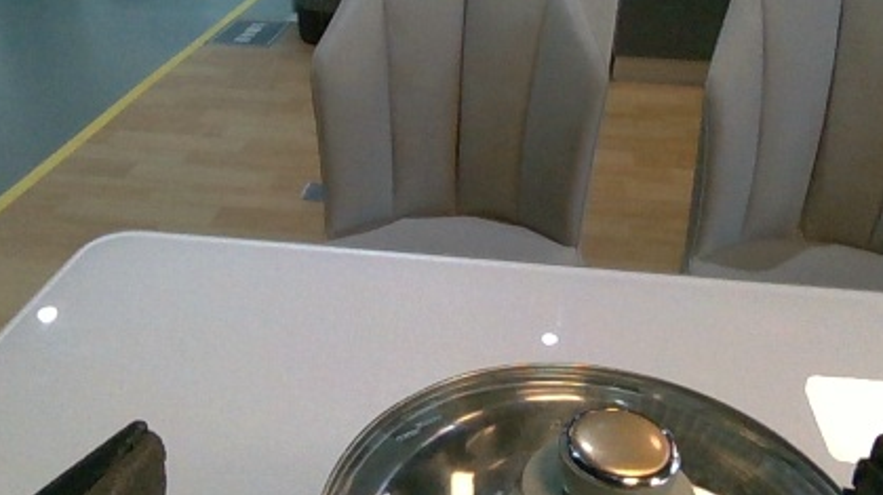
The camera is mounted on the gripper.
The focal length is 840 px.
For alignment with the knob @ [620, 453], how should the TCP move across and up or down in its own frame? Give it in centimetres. 6.5 centimetres to the right, 15.0 centimetres down
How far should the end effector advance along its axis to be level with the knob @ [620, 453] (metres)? about 0.168 metres
